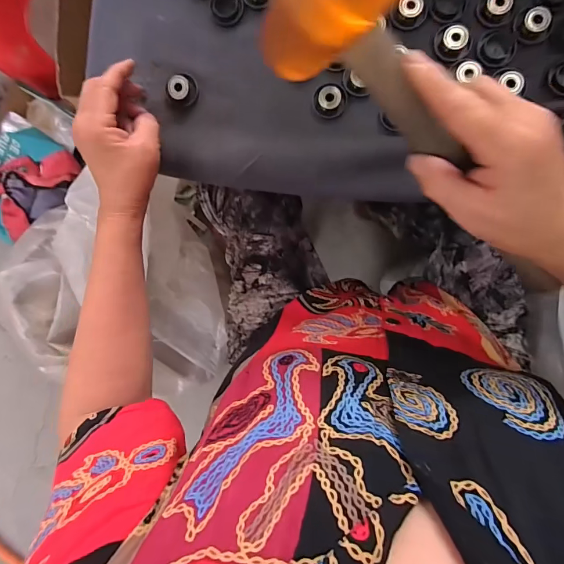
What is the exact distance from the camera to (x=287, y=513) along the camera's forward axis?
203 mm

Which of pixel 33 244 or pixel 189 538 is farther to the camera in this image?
pixel 33 244

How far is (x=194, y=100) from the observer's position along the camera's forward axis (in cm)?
37.4

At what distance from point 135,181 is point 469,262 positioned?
0.38 meters

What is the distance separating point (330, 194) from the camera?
37.5 centimetres

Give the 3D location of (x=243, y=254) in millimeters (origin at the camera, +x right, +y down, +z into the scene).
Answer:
(-50, -35, 476)

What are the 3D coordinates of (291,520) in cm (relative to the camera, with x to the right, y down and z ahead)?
(0.5, 12.6, 19.9)

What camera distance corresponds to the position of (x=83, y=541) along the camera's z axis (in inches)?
8.76

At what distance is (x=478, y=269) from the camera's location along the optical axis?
1.448ft

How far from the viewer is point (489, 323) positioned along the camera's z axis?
450mm

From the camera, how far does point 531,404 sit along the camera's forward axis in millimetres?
270

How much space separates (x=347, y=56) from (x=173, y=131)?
8.40 inches

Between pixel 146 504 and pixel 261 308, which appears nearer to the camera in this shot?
pixel 146 504

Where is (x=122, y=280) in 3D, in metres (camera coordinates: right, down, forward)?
(-0.151, -0.001, 0.350)

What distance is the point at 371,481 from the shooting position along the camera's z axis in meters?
0.21

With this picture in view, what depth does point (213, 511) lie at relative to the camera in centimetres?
22.3

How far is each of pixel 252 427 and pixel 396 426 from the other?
0.315 feet

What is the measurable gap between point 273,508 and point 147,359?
23.0cm

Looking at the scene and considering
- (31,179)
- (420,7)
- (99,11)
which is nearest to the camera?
(420,7)

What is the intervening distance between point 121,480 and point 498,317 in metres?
0.42

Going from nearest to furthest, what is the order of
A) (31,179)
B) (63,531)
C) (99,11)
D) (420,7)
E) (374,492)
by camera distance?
(374,492) → (63,531) → (420,7) → (99,11) → (31,179)

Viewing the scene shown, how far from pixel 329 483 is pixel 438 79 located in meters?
0.23

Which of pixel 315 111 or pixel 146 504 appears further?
pixel 315 111
